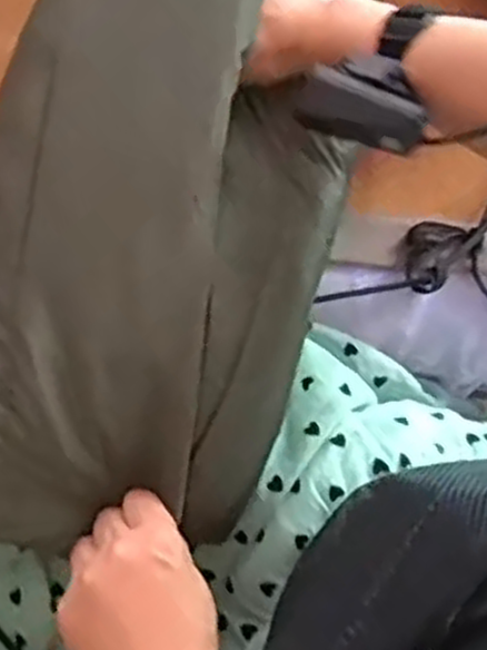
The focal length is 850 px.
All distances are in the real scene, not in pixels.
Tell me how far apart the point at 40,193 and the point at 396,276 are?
0.867 ft

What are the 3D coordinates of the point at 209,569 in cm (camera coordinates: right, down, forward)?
(-2.4, 15.5, 56.6)

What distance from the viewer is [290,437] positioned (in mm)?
541

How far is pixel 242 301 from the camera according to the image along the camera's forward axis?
49.4cm

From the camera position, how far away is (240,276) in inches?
19.40

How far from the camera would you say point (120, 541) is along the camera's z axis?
0.46 metres

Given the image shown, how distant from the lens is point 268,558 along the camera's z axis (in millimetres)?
531

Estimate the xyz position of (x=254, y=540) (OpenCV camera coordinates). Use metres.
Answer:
(0.004, 0.128, 0.534)

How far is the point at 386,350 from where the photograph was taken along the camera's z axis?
2.078 ft

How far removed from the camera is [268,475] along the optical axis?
20.98 inches

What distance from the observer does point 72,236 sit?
1.583ft

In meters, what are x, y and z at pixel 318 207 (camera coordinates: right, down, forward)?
(0.046, -0.076, 0.541)

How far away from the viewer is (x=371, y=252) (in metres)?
0.62

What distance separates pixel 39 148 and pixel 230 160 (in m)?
0.12
